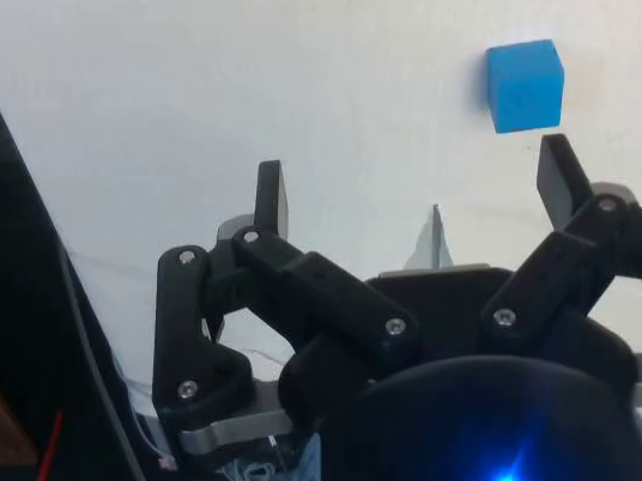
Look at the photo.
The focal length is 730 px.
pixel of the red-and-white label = no red-and-white label in view
blue cube (x, y) = (526, 83)
range to the point at (521, 188) (mm) = 681
